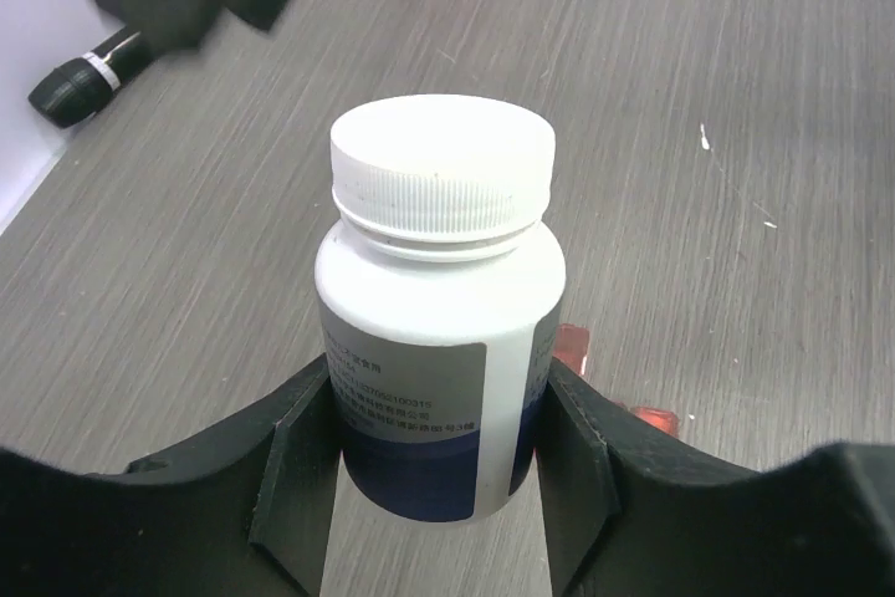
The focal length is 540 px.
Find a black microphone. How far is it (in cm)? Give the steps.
Pixel: (75, 92)
Edges: (38, 113), (148, 47)
Span in the image = sqrt((148 - 38)^2 + (113 - 47)^2) = 128 px
True span ≈ 11.9 cm
Depth = focal length * true span / span in the image = 540 * 11.9 / 128 = 50.2 cm
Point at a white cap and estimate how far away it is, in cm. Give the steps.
Pixel: (440, 156)
Edges: (332, 168), (551, 168)
Span in the image = 551 - 332 = 219 px
True span ≈ 3.6 cm
Depth = focal length * true span / span in the image = 540 * 3.6 / 219 = 8.9 cm
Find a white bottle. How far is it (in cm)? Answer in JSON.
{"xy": [440, 270], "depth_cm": 8.9}
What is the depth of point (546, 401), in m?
0.119
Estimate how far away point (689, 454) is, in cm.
7.9
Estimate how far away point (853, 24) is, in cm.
46.1
